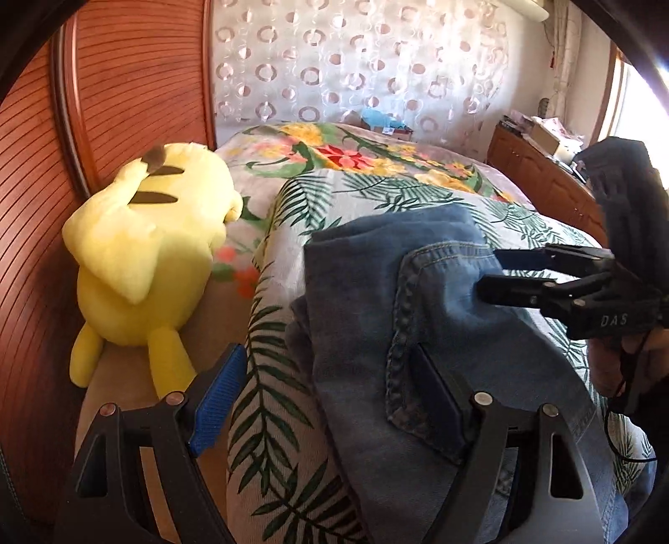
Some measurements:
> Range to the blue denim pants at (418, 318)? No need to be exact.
4 in
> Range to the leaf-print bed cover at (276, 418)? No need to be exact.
5 in
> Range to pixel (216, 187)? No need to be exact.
16 in
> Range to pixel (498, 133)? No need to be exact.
61 in
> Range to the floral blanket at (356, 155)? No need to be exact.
39 in
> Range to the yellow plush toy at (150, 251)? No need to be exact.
10 in
